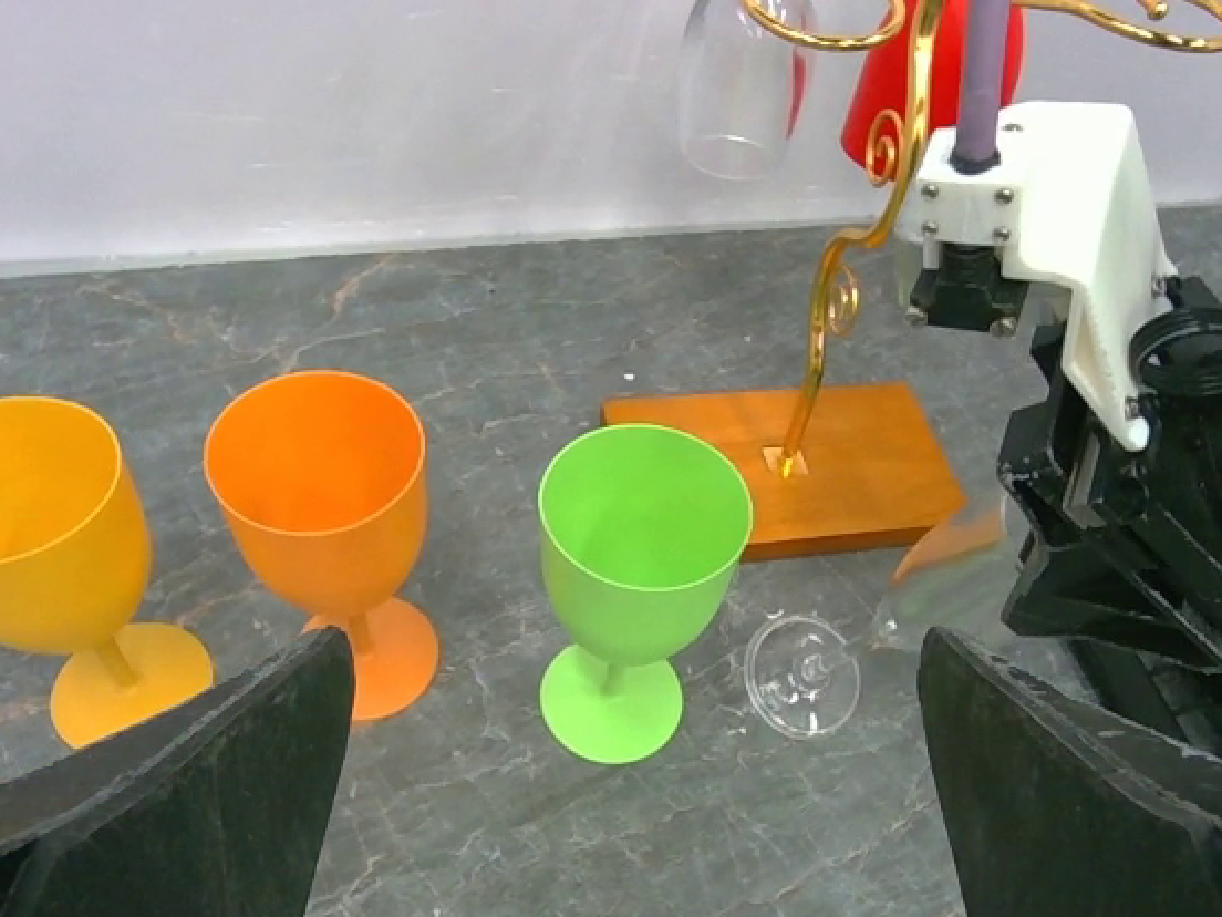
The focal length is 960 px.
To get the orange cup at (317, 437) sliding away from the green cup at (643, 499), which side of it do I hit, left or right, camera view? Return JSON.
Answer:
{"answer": "right"}
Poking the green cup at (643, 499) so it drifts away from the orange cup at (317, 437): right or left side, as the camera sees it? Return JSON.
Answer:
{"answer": "left"}
